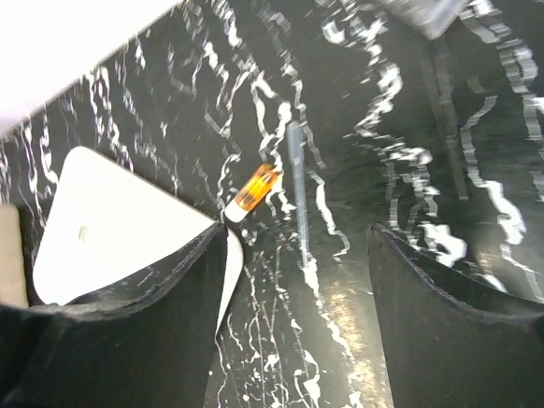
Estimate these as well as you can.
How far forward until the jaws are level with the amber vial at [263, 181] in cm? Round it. 16
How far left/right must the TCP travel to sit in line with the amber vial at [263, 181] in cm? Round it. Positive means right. -4
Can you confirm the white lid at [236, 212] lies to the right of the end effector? no
